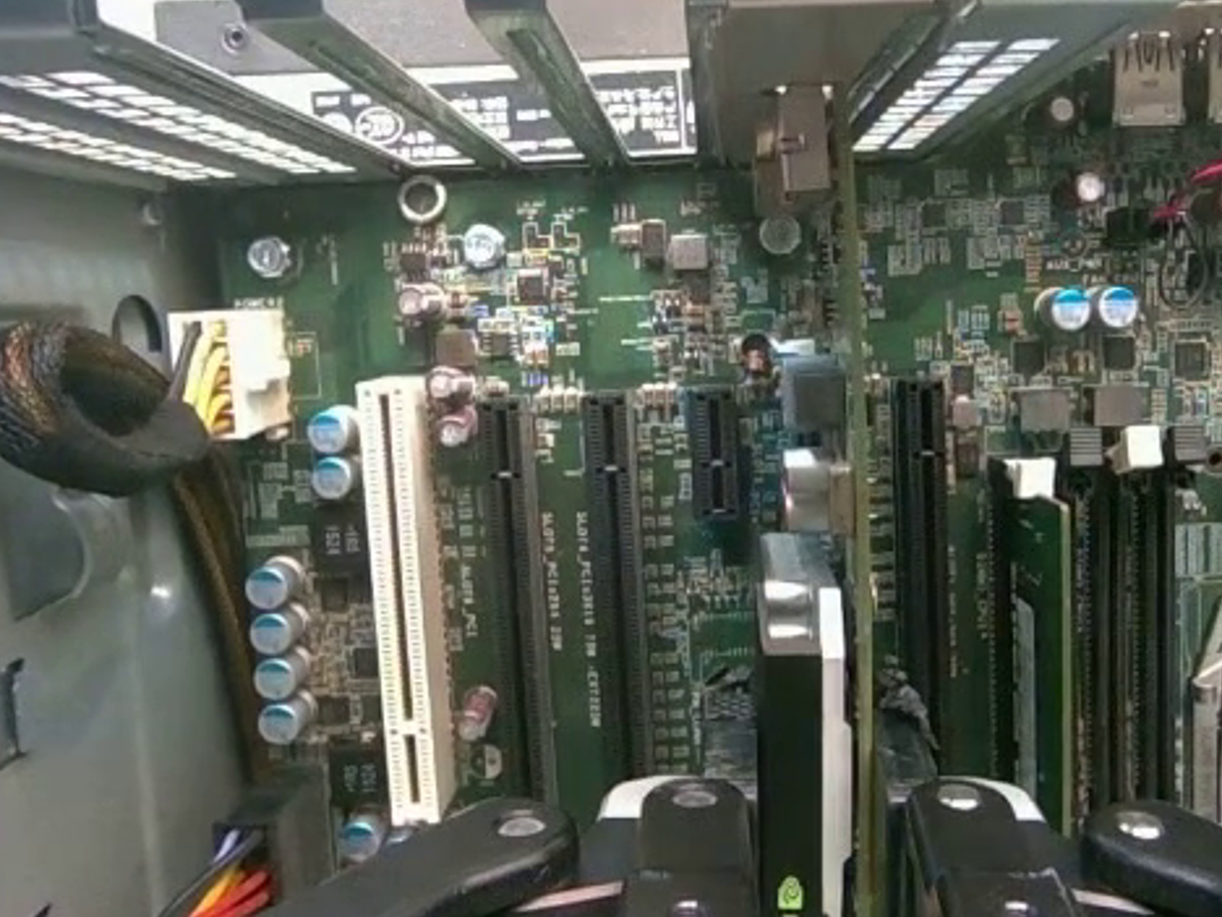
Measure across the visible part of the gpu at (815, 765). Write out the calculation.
Actual size ~ 1.3 cm
Opposite edges: (758, 765), (852, 765)
Size in pixels = 852 - 758 = 94 px
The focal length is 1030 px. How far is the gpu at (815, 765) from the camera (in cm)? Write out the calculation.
Distance from the camera = focal length * actual size / size in pixels = 1030 * 1.3 / 94 = 14.2 cm
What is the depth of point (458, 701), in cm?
20.7
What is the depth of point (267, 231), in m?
0.199
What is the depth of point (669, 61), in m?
0.203
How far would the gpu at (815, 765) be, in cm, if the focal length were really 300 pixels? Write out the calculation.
Distance from the camera = focal length * actual size / size in pixels = 300 * 1.3 / 94 = 4.1 cm
